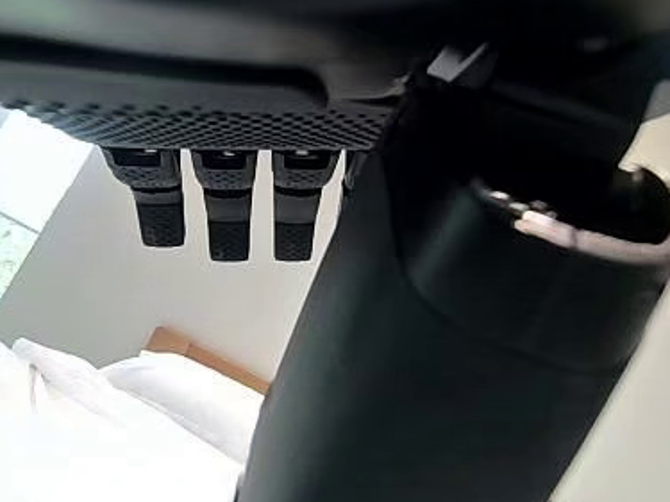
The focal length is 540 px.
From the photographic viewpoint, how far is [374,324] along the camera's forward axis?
2.83 inches

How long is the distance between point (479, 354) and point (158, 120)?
5.6 centimetres

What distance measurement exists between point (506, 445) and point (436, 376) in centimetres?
1.4

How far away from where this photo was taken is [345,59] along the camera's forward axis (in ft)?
0.207

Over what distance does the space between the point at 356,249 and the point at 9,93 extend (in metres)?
0.051

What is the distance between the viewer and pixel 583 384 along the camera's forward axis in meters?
0.071

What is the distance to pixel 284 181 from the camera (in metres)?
0.156

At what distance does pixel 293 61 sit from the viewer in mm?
63

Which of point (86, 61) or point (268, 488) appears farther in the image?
point (268, 488)

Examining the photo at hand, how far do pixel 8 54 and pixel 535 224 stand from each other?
6.3 cm

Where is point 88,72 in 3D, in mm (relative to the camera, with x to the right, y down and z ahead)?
(-30, -22, 62)

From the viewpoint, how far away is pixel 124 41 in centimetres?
5.8

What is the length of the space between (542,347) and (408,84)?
36mm

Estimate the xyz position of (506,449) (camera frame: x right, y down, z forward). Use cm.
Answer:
(2.2, 2.6, 7.4)

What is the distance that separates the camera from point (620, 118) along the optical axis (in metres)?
0.068

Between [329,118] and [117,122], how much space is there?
33 millimetres

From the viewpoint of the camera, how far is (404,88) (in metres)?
0.071

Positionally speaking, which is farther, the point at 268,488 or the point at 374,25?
the point at 268,488

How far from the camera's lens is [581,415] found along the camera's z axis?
0.074 metres

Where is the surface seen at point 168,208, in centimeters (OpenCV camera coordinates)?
(-5.5, -1.4, 17.2)
